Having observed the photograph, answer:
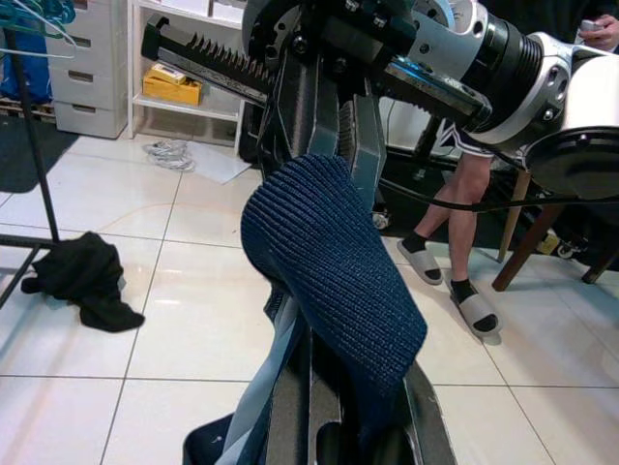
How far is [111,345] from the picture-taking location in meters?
1.019

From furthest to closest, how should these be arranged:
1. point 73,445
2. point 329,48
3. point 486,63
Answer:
point 73,445, point 486,63, point 329,48

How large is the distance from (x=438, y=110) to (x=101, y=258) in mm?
1123

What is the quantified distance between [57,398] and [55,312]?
0.800 feet

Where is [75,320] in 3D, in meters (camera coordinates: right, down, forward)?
(-0.640, 0.238, 1.043)

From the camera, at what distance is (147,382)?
0.972 meters

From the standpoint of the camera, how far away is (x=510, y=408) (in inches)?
44.80

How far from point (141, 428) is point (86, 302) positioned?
1.228 ft

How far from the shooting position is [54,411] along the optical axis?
0.884 m

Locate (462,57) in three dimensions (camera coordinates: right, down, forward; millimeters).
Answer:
(90, -105, 234)

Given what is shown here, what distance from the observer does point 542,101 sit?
0.818ft

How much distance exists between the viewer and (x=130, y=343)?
1.033 m

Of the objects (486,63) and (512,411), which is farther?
(512,411)

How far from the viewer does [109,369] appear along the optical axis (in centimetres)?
97.5

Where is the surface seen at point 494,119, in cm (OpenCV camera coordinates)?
(12.1, -7.5, 25.9)

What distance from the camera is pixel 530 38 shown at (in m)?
0.254

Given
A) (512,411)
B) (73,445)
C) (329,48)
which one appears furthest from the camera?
(512,411)

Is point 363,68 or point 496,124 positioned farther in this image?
point 496,124

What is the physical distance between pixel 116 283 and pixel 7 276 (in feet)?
0.929

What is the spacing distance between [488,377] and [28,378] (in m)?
1.264

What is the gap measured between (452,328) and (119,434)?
3.449 feet

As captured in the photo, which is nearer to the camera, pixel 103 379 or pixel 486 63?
pixel 486 63

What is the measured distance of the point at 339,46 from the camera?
133mm
